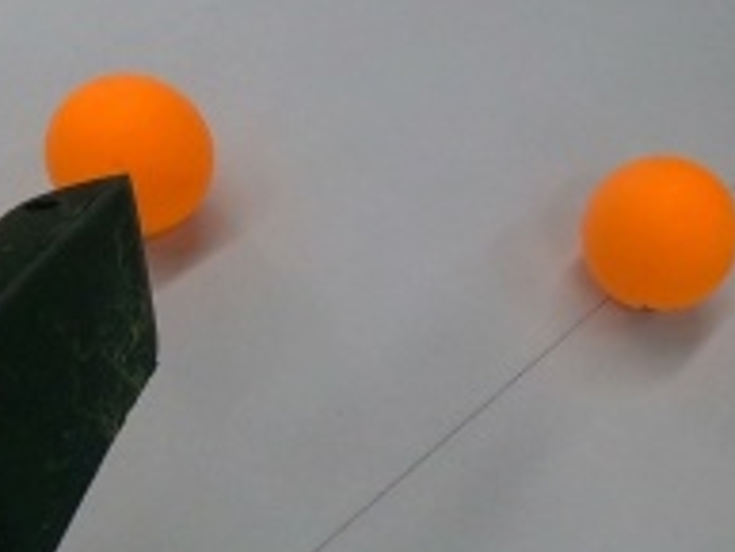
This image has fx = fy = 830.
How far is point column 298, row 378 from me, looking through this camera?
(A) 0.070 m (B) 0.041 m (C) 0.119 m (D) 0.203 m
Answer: D
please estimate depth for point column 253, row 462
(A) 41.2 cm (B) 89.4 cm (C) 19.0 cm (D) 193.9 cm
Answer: C
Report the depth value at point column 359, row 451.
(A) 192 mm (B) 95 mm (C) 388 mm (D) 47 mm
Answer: A
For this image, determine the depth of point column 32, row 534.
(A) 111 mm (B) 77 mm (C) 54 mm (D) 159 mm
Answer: B
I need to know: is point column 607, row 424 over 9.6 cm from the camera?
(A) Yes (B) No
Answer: A
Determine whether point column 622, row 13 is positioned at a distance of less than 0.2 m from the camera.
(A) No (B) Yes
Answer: A
